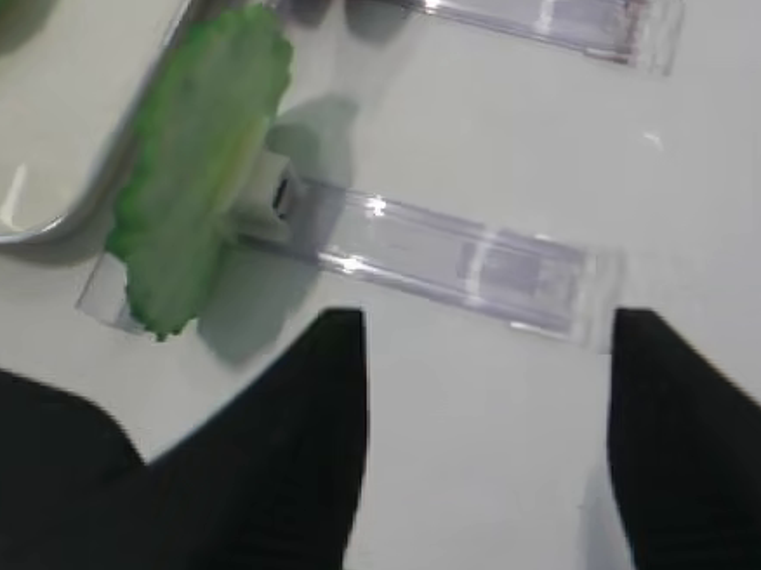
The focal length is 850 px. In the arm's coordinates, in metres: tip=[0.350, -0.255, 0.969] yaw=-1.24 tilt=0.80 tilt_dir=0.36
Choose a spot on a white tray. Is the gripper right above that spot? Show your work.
White tray: at (30, 106)
Where the gripper would land: (503, 484)
Gap right in the image ≈ -0.199 m
Gap up in the image ≈ 0.153 m
Image right, in the arm's axes = (cos(yaw), sin(yaw)) = (cos(-1.24), sin(-1.24)) = (0.325, -0.946)
Image up, in the arm's axes = (-sin(yaw), cos(yaw)) = (0.946, 0.325)
Move = gap right × image right + gap up × image up = -0.199 × (0.325, -0.946) + 0.153 × (0.946, 0.325) = (0.080, 0.238) m
New position = tip + move = (0.350, -0.255) + (0.080, 0.238) = (0.430, -0.017) m
Distance to move = √(0.080² + 0.238²) = 0.251 m
Lined up (within 0.02 m)? 0.251 ≥ 0.02, so no
